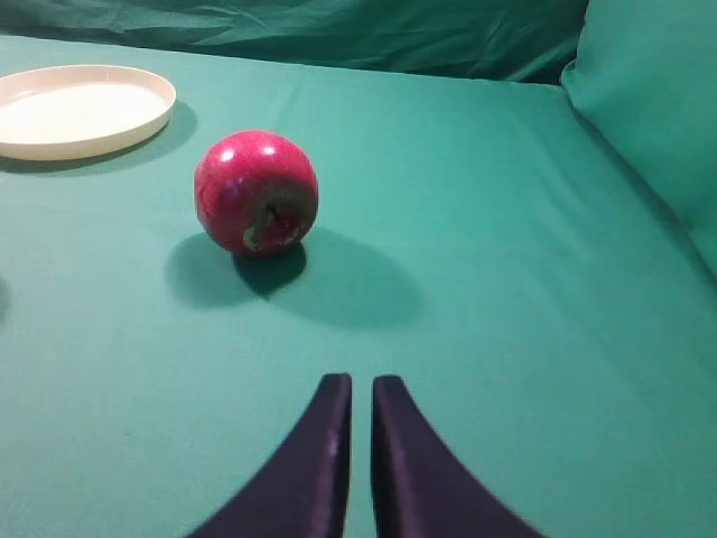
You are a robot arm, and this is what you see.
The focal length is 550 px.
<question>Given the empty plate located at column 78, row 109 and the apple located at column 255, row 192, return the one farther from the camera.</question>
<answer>empty plate</answer>
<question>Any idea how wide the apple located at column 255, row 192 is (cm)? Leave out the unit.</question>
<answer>7.6</answer>
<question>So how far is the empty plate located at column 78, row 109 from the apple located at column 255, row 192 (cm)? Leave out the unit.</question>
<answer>31.3</answer>
